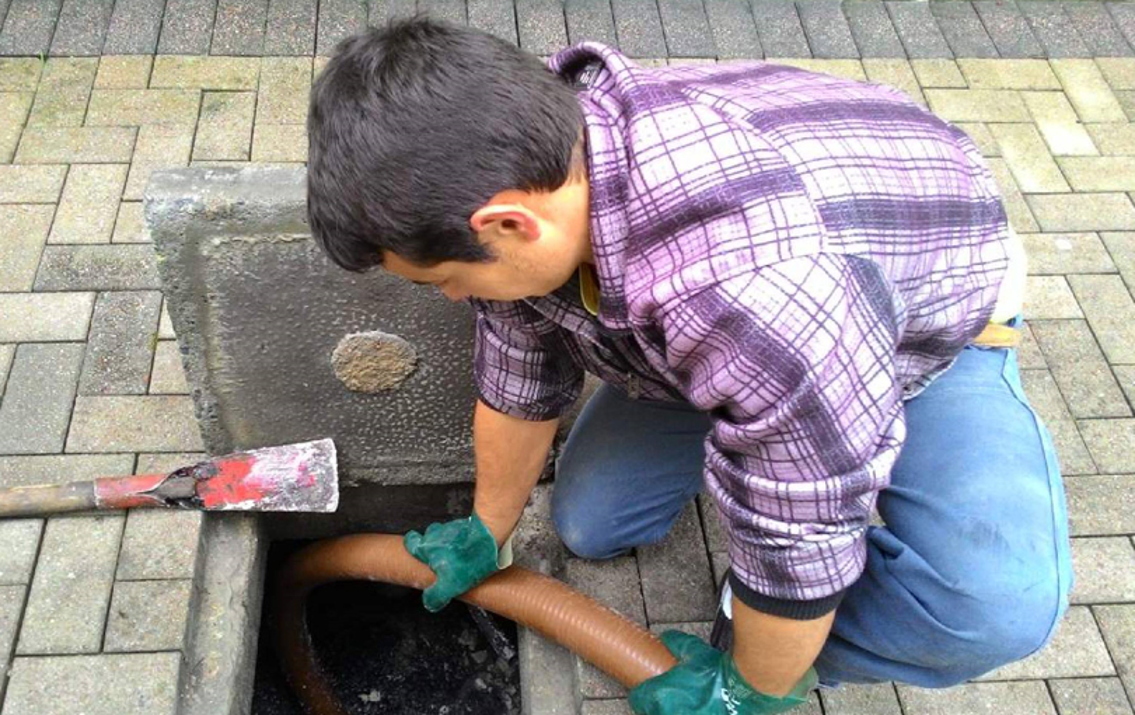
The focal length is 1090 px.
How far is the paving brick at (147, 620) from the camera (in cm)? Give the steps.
Opposite edges: (108, 613), (188, 613)
Actual span ~ 15.9 cm
Span in the image = 188 - 108 = 80 px
Depth = focal length * actual span / span in the image = 1090 * 15.9 / 80 = 216.6 cm
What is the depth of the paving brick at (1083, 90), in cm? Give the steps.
Opposite edges: (1051, 60), (1125, 118)
Actual span ~ 32.5 cm
Span in the image = sqrt((1125 - 1051)**2 + (118 - 60)**2) = 94 px
Depth = focal length * actual span / span in the image = 1090 * 32.5 / 94 = 376.9 cm
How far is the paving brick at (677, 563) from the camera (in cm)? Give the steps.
Opposite edges: (684, 509), (704, 619)
Actual span ~ 24.9 cm
Span in the image = sqrt((704 - 684)**2 + (619 - 509)**2) = 112 px
Depth = focal length * actual span / span in the image = 1090 * 24.9 / 112 = 242.3 cm
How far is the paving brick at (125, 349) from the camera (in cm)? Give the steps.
Opposite edges: (129, 291), (112, 395)
Actual span ~ 26.1 cm
Span in the image = sqrt((129 - 112)**2 + (395 - 291)**2) = 105 px
Depth = focal length * actual span / span in the image = 1090 * 26.1 / 105 = 270.9 cm
